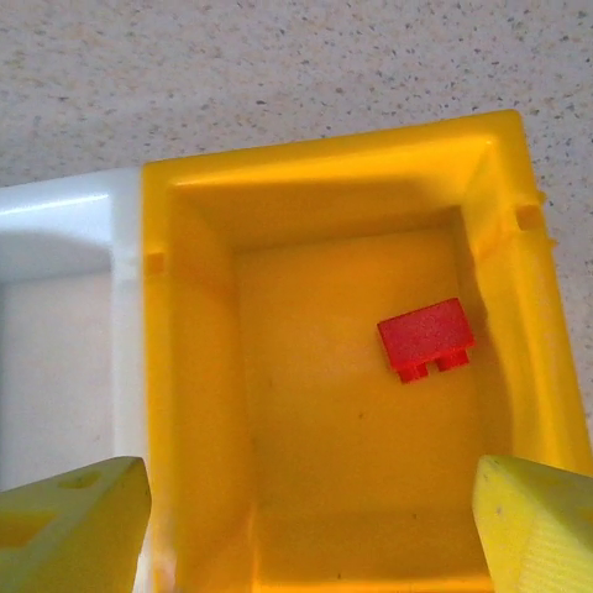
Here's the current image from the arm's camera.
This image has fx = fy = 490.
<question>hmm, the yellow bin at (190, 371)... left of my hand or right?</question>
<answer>Left.</answer>
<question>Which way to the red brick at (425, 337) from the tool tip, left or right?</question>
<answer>Right.</answer>
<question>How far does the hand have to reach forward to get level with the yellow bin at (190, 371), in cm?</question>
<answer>6.1 centimeters.</answer>
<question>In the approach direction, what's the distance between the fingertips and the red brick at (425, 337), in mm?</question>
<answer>85 millimeters.</answer>
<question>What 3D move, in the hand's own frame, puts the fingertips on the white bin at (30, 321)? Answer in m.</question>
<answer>Left by 0.136 meters, down by 0.041 meters and forward by 0.138 meters.</answer>
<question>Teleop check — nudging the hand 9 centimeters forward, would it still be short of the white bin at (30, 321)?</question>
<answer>Yes.</answer>
